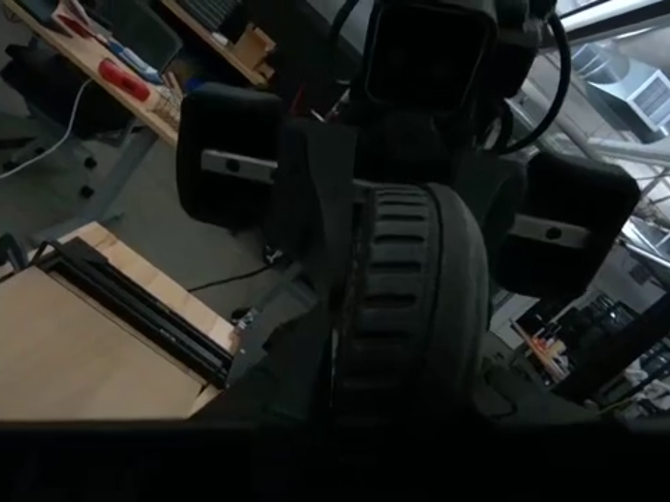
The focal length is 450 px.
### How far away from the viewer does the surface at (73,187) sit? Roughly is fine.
roughly 2.52 metres

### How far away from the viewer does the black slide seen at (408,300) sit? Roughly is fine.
roughly 0.07 metres

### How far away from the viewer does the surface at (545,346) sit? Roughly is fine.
roughly 5.57 metres

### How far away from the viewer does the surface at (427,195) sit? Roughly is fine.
roughly 0.08 metres

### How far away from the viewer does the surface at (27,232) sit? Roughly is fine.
roughly 1.99 metres

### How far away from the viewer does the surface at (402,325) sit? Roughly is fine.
roughly 0.07 metres

